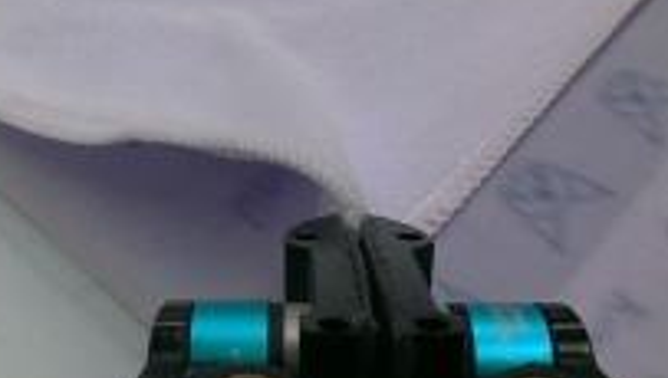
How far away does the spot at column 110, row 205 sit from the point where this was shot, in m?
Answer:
about 0.188 meters
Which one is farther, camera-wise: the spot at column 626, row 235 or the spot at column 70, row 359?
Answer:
the spot at column 626, row 235
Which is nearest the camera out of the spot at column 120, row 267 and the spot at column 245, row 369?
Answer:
the spot at column 245, row 369
